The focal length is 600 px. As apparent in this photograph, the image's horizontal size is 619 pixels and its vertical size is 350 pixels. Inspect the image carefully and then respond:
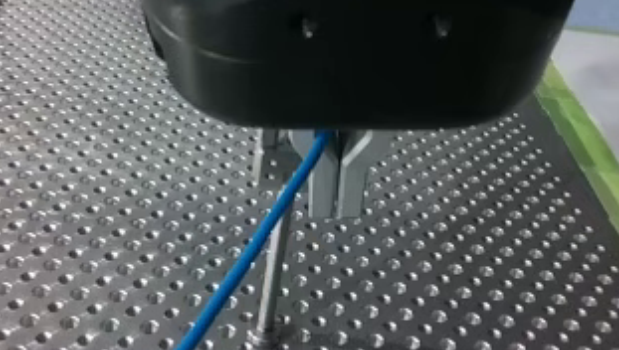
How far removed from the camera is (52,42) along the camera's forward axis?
0.557 meters

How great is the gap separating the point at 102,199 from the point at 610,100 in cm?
51.8

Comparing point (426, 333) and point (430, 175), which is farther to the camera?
point (430, 175)

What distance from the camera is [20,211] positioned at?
0.368m

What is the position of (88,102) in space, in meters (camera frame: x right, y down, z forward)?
(-0.178, -0.059, 0.482)

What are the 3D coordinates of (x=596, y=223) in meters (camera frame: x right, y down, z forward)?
(0.208, 0.035, 0.448)

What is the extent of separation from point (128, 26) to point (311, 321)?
0.401 metres

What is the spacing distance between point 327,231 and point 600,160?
27.3 centimetres

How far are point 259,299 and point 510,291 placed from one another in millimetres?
155

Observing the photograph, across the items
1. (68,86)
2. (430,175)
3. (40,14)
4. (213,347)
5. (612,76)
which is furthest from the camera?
(612,76)

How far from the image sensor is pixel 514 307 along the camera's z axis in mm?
368

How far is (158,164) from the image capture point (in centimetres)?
42.8

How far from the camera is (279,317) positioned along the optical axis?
334 millimetres

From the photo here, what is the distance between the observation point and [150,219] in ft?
1.244

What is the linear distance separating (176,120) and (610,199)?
13.52 inches

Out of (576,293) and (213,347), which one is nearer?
(213,347)

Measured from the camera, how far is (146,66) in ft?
1.788

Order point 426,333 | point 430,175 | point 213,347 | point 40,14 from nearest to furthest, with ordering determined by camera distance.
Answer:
point 213,347
point 426,333
point 430,175
point 40,14

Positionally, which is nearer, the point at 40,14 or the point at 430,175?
the point at 430,175

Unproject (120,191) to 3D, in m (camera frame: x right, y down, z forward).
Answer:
(-0.125, 0.011, 0.397)

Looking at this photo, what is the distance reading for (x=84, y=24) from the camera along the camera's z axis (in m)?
0.598

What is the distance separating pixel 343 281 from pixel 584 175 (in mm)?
253

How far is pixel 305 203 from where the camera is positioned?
16.32 inches
